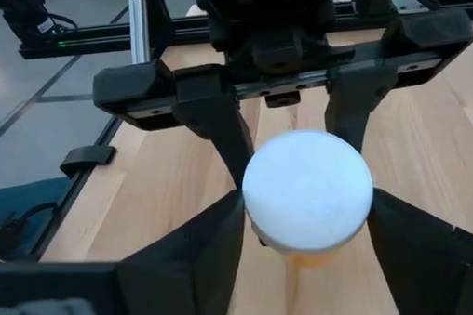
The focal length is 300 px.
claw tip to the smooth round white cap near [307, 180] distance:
0.010 metres
